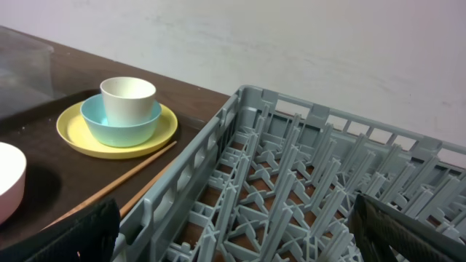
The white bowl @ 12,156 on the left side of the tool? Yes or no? yes
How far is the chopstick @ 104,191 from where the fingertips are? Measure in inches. 9.8 in
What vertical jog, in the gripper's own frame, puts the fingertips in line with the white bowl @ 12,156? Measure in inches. 2.6 in down
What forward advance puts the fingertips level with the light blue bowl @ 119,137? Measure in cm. 23.6 cm
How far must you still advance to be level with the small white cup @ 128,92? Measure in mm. 287 mm
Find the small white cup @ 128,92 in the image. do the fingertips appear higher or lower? lower
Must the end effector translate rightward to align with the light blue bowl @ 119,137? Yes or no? no
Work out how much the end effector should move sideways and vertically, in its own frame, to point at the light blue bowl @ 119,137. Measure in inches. 6.5 in left; 3.2 in down
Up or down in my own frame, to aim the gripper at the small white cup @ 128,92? down
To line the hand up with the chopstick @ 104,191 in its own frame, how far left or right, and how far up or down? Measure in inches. 6.1 in left; 4.6 in down
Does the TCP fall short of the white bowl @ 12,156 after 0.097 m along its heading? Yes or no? yes
